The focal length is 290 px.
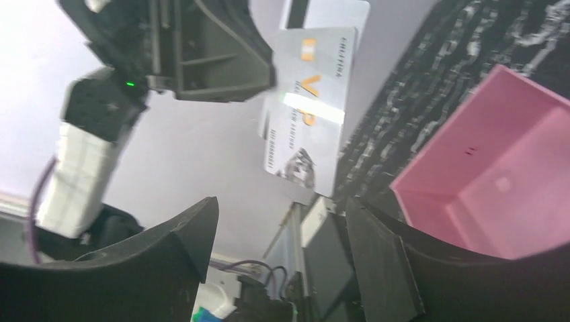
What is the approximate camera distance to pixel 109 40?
26.6 cm

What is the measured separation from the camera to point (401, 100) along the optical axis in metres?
0.500

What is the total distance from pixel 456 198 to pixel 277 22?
45.0 cm

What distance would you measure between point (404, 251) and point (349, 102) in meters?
0.606

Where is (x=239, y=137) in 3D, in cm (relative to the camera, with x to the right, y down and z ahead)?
(-11.1, -6.3, 70.7)

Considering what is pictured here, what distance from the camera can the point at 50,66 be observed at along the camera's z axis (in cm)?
60.9

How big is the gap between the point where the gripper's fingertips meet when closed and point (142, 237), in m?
0.072

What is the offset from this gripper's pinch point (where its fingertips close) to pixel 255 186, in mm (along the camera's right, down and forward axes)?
(-80, 41, 636)

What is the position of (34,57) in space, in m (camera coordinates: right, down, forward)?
(-0.522, -0.222, 0.599)

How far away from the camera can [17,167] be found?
73.3 centimetres

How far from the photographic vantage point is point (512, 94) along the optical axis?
25.0 cm

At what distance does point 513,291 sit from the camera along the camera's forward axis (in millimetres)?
44

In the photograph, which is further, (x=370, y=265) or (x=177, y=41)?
(x=177, y=41)

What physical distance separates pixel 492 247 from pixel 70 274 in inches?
12.48

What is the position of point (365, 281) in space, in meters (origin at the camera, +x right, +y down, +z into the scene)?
(0.031, 0.046, 0.113)

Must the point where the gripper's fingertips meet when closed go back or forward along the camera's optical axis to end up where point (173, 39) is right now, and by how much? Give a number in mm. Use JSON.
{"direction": "forward", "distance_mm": 63}

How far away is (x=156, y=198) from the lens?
799mm

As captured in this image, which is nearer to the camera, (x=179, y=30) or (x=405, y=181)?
(x=179, y=30)

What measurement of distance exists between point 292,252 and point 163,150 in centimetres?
40.8

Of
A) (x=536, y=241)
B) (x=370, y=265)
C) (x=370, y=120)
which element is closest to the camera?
(x=370, y=265)

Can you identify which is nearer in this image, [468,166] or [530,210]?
[530,210]

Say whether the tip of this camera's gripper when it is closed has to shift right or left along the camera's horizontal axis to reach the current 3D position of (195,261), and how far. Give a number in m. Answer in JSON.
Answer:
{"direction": "left", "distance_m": 0.032}

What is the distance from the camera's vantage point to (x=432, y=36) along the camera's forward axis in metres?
0.478

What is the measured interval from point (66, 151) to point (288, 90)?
30.2 centimetres

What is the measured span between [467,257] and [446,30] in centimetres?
49.6

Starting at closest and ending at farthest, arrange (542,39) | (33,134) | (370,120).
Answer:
1. (542,39)
2. (370,120)
3. (33,134)

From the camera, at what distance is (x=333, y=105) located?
145 millimetres
